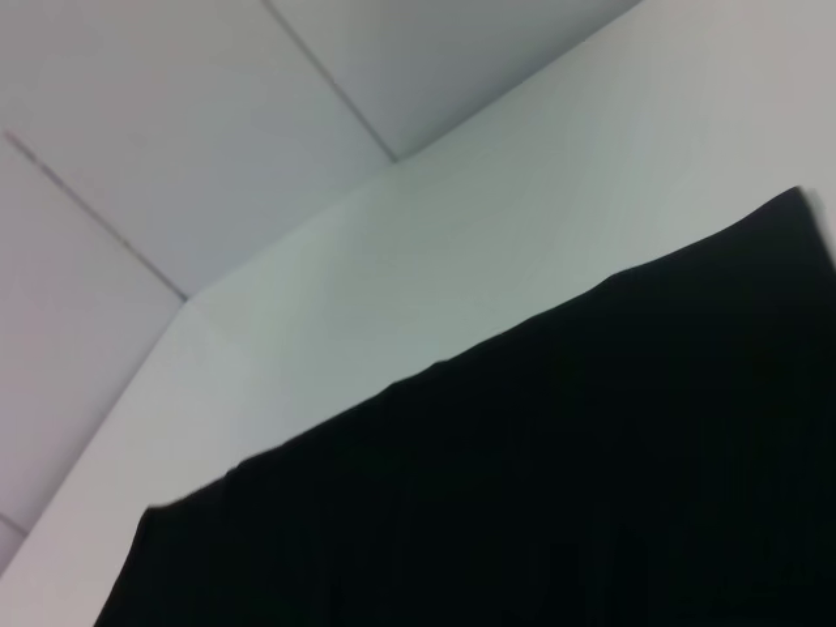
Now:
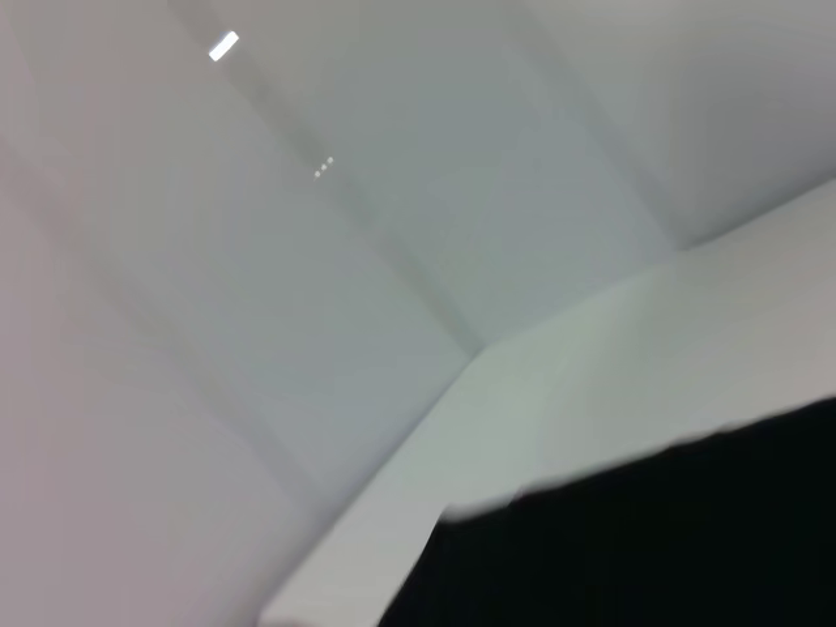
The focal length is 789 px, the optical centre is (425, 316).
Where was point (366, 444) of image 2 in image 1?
[76, 391]
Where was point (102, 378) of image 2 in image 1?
out of view
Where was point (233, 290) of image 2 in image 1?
out of view
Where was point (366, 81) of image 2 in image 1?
out of view
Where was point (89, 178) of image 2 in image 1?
out of view
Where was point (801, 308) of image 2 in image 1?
[529, 201]
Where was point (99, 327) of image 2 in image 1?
out of view
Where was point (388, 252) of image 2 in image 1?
[80, 162]
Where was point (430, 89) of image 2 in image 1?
out of view
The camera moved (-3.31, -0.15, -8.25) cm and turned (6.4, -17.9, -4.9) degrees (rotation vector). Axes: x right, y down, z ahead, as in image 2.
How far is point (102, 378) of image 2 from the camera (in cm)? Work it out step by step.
Match in image 1: out of view, so can't triangulate
Estimated depth ≈ 92.9 cm
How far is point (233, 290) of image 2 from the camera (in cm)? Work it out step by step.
Match in image 1: out of view, so can't triangulate
Estimated depth ≈ 107.6 cm
